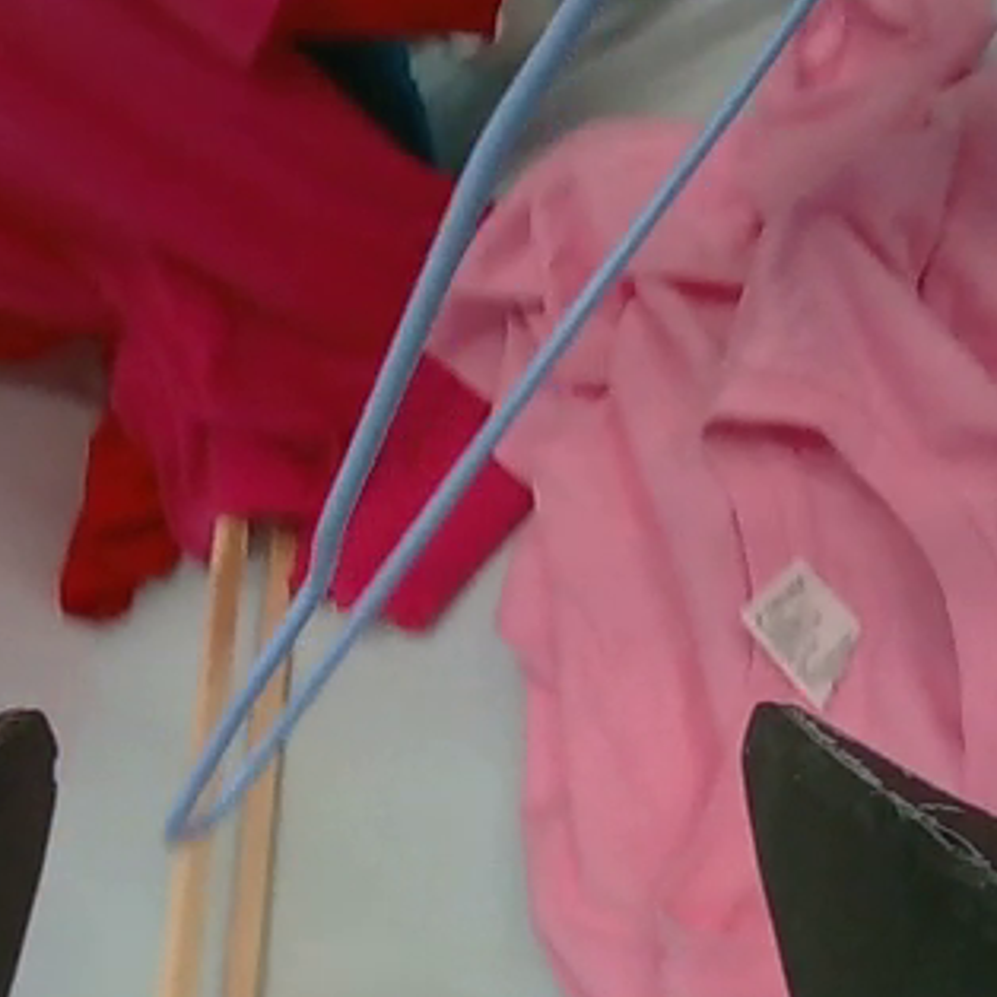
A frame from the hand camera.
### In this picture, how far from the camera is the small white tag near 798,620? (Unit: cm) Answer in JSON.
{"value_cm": 39.3}

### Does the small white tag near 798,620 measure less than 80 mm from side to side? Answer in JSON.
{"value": true}

